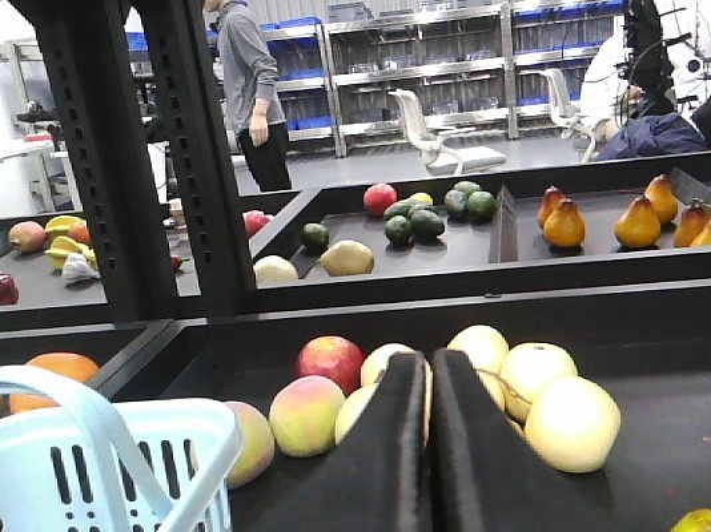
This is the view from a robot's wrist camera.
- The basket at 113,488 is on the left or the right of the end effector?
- The basket at 113,488 lies to the gripper's left.
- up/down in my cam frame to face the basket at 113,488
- In the wrist camera frame, the gripper points at the basket at 113,488 by going down.
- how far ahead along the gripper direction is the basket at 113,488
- Only counting the approach direction, the basket at 113,488 is forward of the fingertip plane by 0.142 meters.
